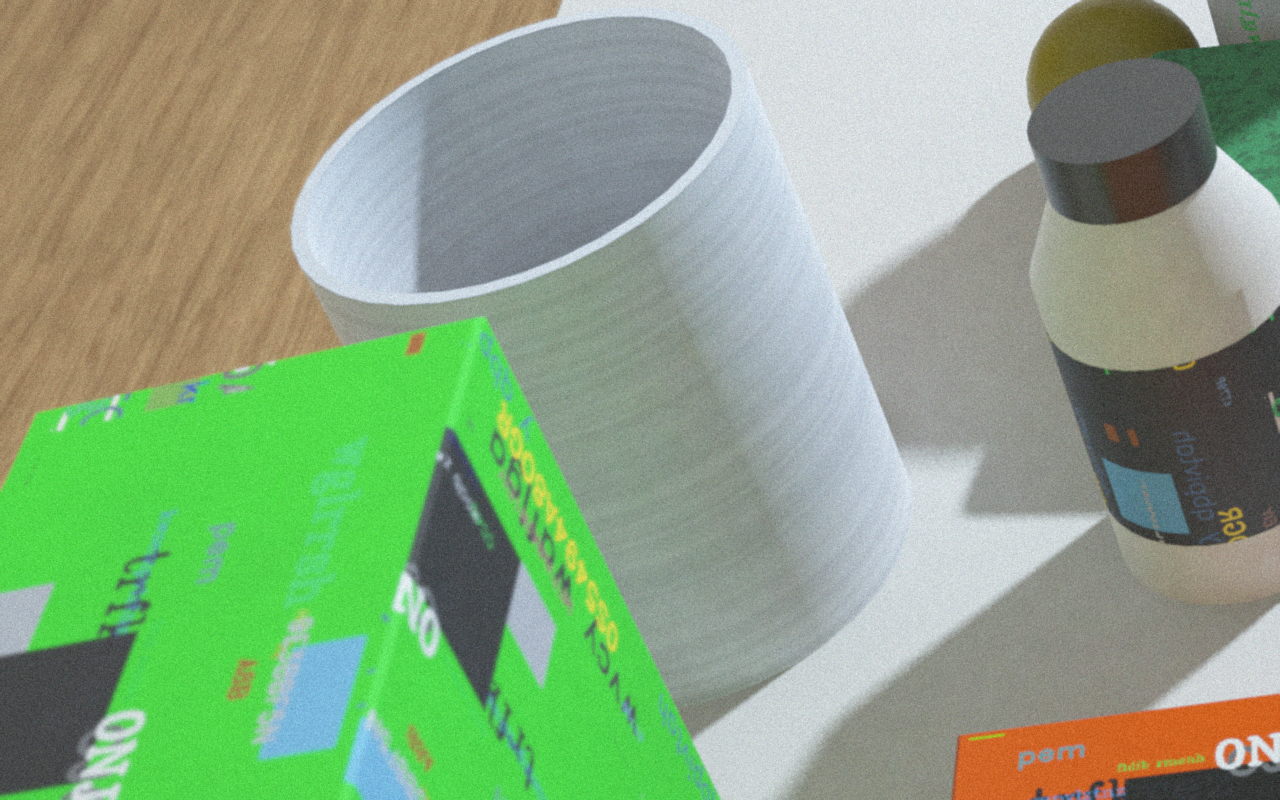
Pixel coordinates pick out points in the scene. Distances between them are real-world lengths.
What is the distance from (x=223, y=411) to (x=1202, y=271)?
19.5cm

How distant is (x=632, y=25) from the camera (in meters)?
0.543

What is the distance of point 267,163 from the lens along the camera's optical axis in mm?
2402

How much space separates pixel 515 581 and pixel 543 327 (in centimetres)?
15.8

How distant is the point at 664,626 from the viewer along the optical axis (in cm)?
52.9

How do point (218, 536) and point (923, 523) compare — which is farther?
point (923, 523)

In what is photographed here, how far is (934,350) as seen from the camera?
601mm

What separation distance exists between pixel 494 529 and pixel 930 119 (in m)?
0.365

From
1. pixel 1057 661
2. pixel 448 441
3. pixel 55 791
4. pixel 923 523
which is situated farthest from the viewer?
pixel 923 523

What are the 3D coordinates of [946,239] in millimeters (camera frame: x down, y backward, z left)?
(-36, -632, -70)

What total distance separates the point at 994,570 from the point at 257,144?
195.6cm

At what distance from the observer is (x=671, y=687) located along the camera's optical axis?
1.766 ft

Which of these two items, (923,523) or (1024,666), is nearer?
(1024,666)

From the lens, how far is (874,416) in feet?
1.798

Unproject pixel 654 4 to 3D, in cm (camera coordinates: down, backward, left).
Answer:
(-10.9, -76.8, -0.4)

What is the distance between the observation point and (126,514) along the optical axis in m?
0.332

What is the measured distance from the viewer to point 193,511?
0.328 m
